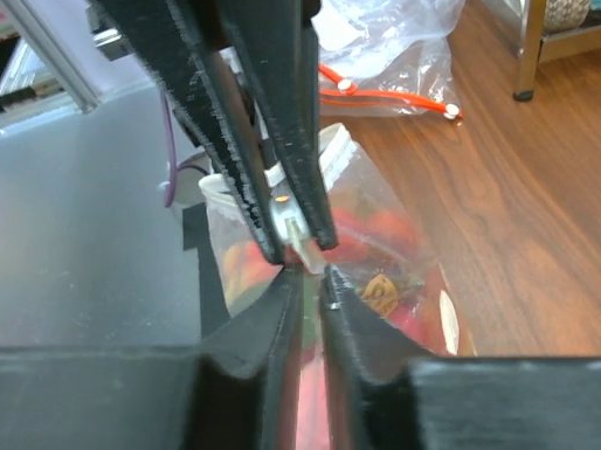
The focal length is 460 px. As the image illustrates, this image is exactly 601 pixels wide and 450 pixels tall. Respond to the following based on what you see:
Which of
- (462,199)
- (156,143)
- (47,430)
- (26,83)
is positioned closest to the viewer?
(47,430)

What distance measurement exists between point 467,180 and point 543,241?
0.344 ft

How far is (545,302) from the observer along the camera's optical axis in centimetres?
39.9

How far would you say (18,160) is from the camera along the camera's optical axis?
2.497 ft

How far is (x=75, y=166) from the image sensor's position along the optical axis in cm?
70.7

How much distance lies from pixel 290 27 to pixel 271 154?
0.115ft

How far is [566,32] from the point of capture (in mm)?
508

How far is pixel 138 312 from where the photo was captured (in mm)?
511

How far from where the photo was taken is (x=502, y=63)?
59.0 centimetres

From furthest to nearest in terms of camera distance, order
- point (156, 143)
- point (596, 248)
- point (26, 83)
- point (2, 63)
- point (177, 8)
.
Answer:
point (2, 63) → point (26, 83) → point (156, 143) → point (596, 248) → point (177, 8)

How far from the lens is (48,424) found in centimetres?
3.1

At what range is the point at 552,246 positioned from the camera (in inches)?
16.82

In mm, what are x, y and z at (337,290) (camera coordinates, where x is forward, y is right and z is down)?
(113, 9, 16)

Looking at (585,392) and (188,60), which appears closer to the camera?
(585,392)

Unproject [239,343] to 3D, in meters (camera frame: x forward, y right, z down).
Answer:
(0.082, -0.011, 0.021)

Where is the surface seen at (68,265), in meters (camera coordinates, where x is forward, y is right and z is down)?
(0.584, -0.291, 0.051)

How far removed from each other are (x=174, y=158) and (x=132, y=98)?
0.687ft

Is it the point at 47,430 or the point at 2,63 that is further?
the point at 2,63

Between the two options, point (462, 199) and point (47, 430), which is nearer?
point (47, 430)

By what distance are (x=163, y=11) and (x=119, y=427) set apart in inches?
3.66

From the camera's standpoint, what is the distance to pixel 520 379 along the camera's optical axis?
0.105ft

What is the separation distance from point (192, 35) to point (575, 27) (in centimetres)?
56.1
